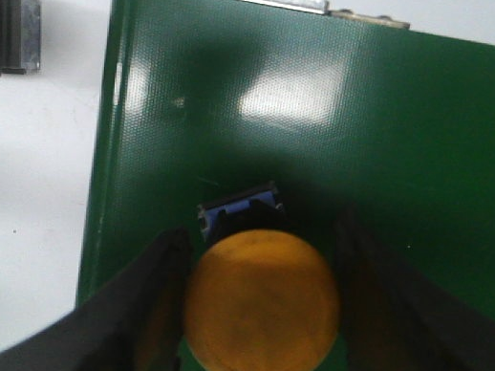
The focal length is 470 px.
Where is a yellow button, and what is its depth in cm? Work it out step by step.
Pixel: (261, 313)
Endpoints: (184, 309), (338, 309)
Apparent size = 338 - 184 = 154 px
Actual size ≈ 3.7 cm
Distance = focal length · actual size / apparent size = 470 · 3.7 / 154 = 11.3 cm
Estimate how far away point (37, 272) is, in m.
0.25
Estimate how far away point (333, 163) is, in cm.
18.3
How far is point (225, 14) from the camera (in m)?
0.17
